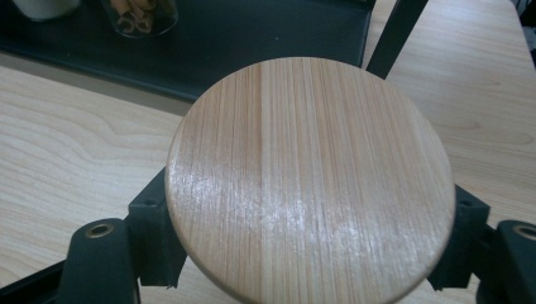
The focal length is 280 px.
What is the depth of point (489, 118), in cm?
24.0
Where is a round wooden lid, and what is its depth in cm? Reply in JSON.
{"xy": [310, 184], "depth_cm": 5.8}
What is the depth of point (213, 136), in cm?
6.3
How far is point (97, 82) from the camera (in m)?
0.248
